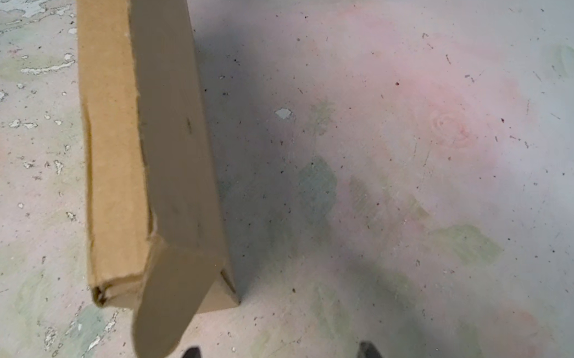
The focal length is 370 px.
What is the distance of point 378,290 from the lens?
0.268 m

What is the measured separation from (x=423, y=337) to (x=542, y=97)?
0.775ft

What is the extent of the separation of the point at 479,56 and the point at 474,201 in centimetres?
14.0

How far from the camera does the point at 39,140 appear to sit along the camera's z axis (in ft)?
0.894

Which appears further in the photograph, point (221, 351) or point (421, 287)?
point (421, 287)

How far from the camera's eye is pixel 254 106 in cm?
30.4

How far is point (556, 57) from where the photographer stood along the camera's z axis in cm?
36.3

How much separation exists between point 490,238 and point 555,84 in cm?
16.9

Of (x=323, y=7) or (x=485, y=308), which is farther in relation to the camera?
(x=323, y=7)

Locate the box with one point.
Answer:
[161,64]

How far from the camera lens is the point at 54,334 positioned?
0.234 metres

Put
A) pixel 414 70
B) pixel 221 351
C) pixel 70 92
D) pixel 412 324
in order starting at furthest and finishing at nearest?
pixel 414 70, pixel 70 92, pixel 412 324, pixel 221 351

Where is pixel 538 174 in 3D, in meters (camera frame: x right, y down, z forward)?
(0.208, -0.005, 0.315)

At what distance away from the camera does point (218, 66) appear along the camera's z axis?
1.028 ft

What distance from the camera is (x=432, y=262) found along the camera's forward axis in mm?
279

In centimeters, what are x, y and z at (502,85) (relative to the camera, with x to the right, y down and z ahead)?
(19.7, -8.2, 34.3)

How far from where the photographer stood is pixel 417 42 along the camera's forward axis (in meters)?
0.348

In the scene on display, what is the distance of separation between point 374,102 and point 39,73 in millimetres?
279
